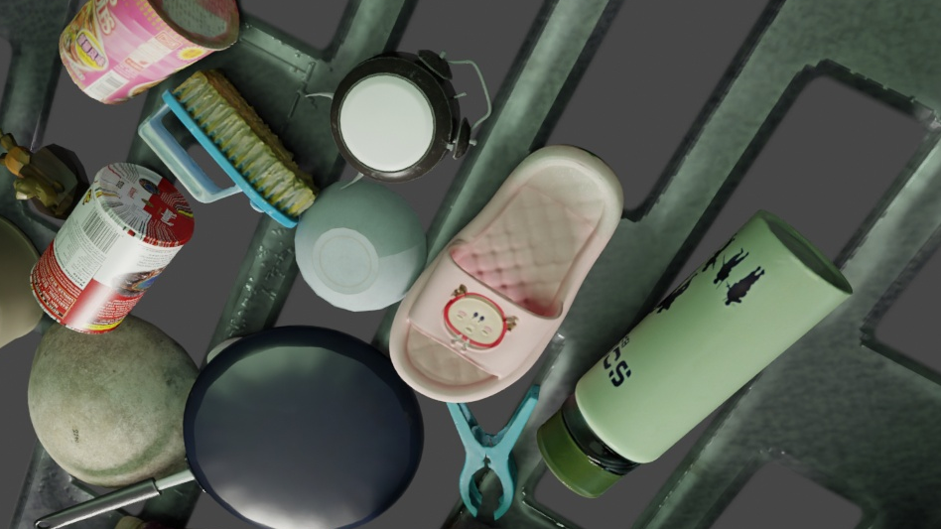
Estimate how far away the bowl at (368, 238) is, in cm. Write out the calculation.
Edge pixels: (293, 242), (426, 242)
True span parallel to the image plane ≈ 10.1 cm
Span in pixels = 426 - 293 = 133 px
Focal length ≈ 910 px
Distance = focal length × true span / span in pixels = 910 × 10.1 / 133 = 69.1 cm
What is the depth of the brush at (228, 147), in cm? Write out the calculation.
Edge pixels: (168, 91), (289, 228)
True span parallel to the image plane ≈ 13.9 cm
Span in pixels = √((289 - 168)² + (228 - 91)²) = 183 px
Distance = focal length × true span / span in pixels = 910 × 13.9 / 183 = 69.1 cm
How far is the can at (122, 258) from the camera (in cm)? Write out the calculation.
Edge pixels: (166, 178), (51, 318)
True span parallel to the image plane ≈ 14.6 cm
Span in pixels = √((166 - 51)² + (318 - 178)²) = 181 px
Distance = focal length × true span / span in pixels = 910 × 14.6 / 181 = 73.4 cm
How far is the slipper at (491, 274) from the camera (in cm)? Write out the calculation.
Edge pixels: (600, 158), (418, 393)
True span parallel to the image plane ≈ 21.3 cm
Span in pixels = √((600 - 418)² + (393 - 158)²) = 297 px
Distance = focal length × true span / span in pixels = 910 × 21.3 / 297 = 65.3 cm
